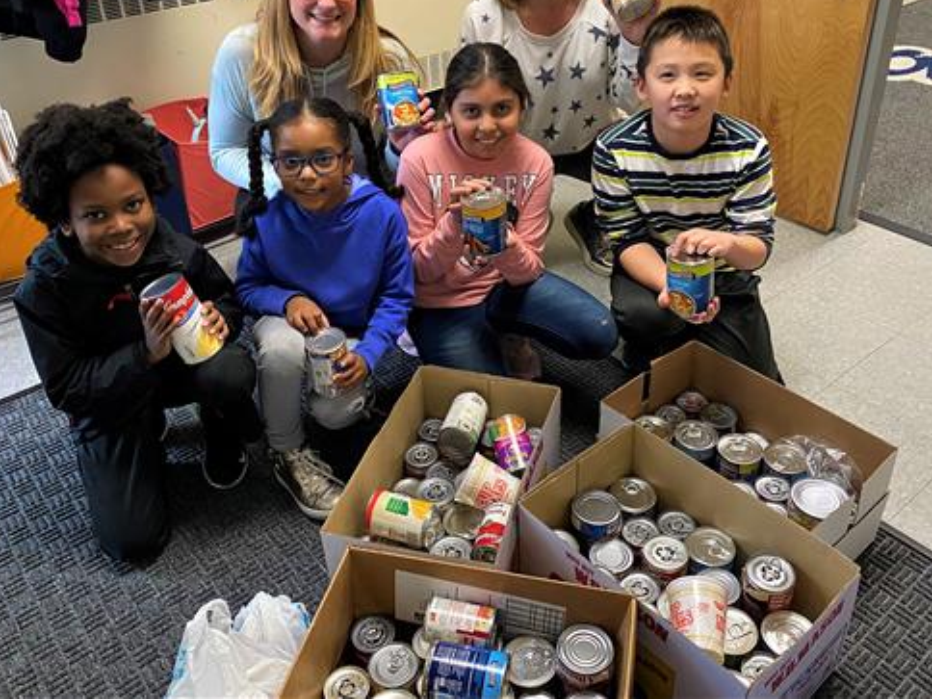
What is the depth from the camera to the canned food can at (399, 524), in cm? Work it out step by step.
Edges: (366, 512), (442, 529)
True size across the line of sight ≈ 11.8 cm
Size in pixels = √((442 - 366)² + (529 - 512)²) = 78 px
Focal length ≈ 870 px
Depth = focal length · true size / size in pixels = 870 · 11.8 / 78 = 131.6 cm
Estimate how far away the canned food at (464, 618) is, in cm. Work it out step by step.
Edges: (423, 617), (497, 625)
True size across the line of sight ≈ 9.8 cm
Size in pixels = √((497 - 423)² + (625 - 617)²) = 74 px
Depth = focal length · true size / size in pixels = 870 · 9.8 / 74 = 115.2 cm
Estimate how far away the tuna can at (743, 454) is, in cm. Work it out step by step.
Edges: (740, 432), (740, 481)
True size across the line of sight ≈ 8.2 cm
Size in pixels = 481 - 432 = 49 px
Depth = focal length · true size / size in pixels = 870 · 8.2 / 49 = 145.6 cm
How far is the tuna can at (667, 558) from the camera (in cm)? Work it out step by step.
Edges: (641, 557), (688, 557)
True size across the line of sight ≈ 7.1 cm
Size in pixels = 688 - 641 = 47 px
Depth = focal length · true size / size in pixels = 870 · 7.1 / 47 = 131.4 cm
